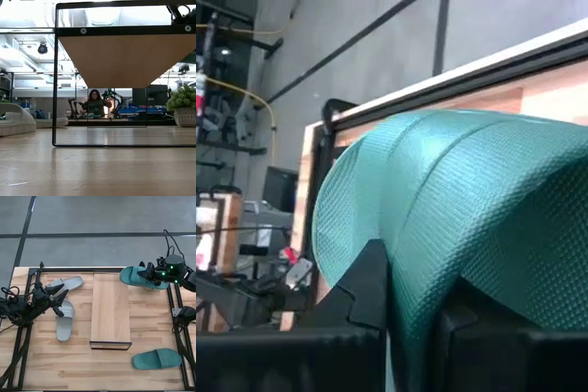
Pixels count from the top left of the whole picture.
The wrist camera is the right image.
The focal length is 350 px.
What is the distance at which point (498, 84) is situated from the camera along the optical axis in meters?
0.42

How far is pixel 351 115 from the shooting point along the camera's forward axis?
0.69 m

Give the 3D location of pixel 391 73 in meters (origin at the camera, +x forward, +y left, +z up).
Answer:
(2.200, 0.008, 0.762)

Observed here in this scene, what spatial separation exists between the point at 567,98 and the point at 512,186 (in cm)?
32.9

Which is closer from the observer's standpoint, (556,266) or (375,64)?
(556,266)

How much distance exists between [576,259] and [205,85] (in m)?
4.51

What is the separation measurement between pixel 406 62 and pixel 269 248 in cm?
190.9

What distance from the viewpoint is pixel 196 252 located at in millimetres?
1843

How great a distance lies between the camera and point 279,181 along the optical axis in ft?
7.03

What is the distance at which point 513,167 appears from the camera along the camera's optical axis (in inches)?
3.09

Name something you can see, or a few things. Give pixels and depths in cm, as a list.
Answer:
- teal strap (488, 207): 7.5 cm

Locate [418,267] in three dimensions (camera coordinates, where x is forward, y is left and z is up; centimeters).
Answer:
(8.0, -0.6, -1.6)

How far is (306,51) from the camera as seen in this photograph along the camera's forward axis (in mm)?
3479

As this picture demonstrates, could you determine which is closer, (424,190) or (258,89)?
(424,190)

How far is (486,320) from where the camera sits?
62 millimetres

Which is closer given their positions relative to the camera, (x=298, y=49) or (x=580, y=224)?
(x=580, y=224)

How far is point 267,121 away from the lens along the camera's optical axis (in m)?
4.23

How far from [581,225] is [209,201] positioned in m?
2.07
